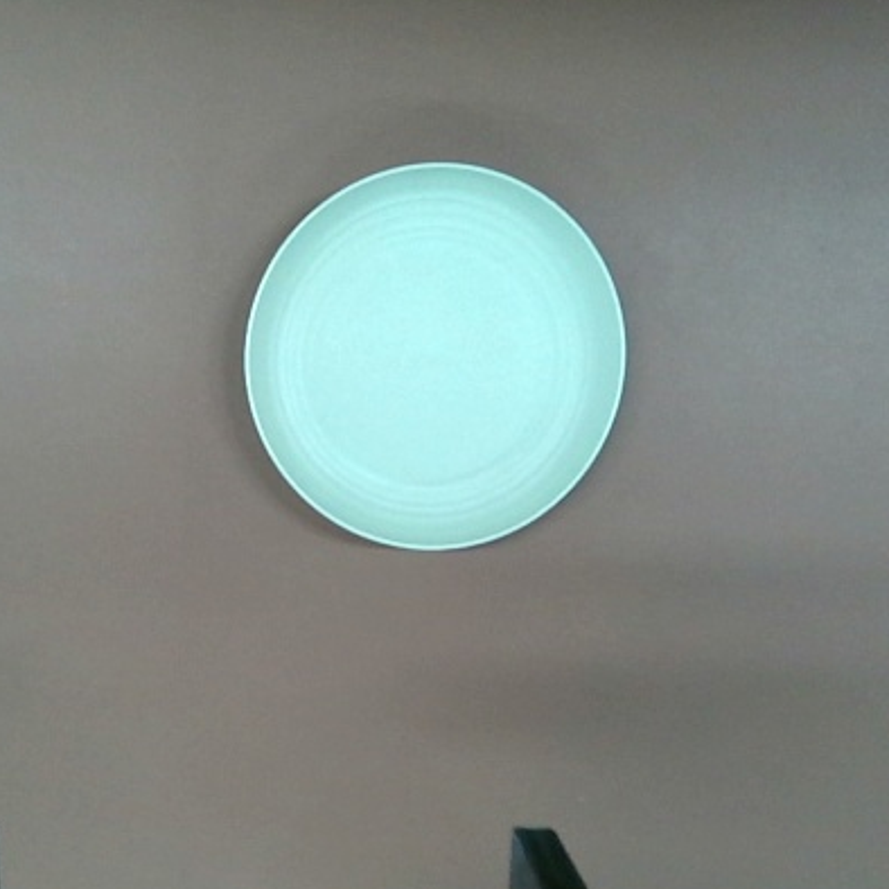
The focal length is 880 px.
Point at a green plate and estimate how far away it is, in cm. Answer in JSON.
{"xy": [436, 346], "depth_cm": 53.4}
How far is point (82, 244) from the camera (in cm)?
52.8
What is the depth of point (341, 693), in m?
0.577
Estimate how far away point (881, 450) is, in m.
0.551
